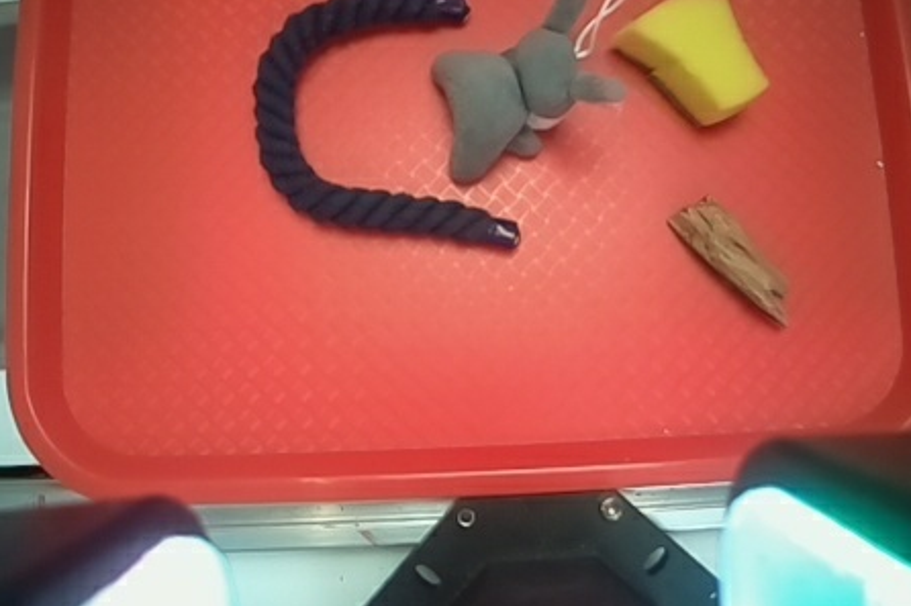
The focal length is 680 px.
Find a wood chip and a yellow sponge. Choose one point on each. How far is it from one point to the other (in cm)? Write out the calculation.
Wood chip: pixel (732, 258), depth ≈ 27.5 cm
Yellow sponge: pixel (695, 56), depth ≈ 27.1 cm
Difference across the image ≈ 8.4 cm
Depth difference = 27.5 − 27.1 = 0.4 cm
Distance = √(difference across the image² + depth difference²) = √(8.4² + 0.4²) = 8.4 cm
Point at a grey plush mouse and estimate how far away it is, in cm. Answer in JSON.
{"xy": [507, 96], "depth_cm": 26.4}
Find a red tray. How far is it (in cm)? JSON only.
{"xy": [272, 394], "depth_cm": 28.6}
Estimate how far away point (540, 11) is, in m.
0.301
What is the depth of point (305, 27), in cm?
28.1
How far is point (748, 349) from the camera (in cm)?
29.1
